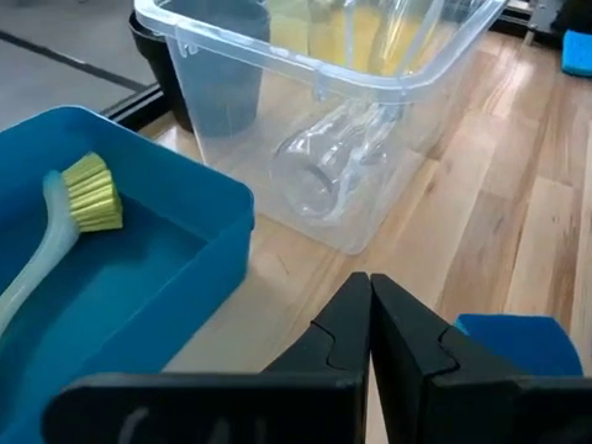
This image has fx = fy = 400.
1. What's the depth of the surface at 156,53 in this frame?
349mm
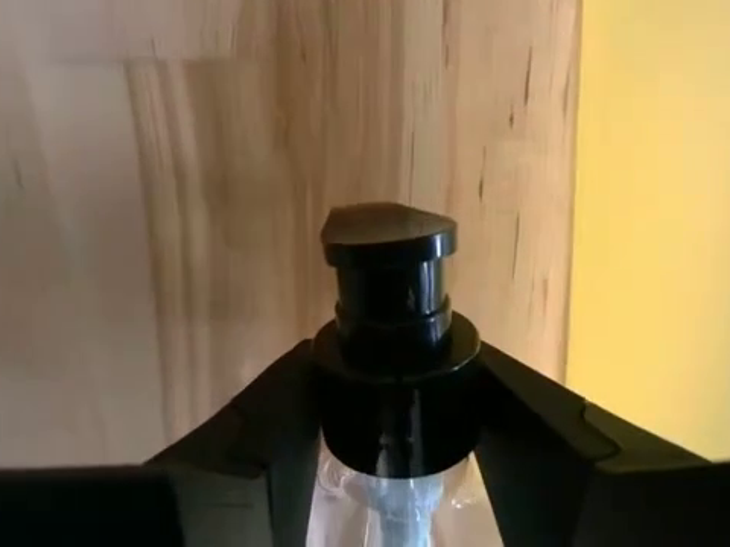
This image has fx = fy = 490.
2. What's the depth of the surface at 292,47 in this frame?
101mm
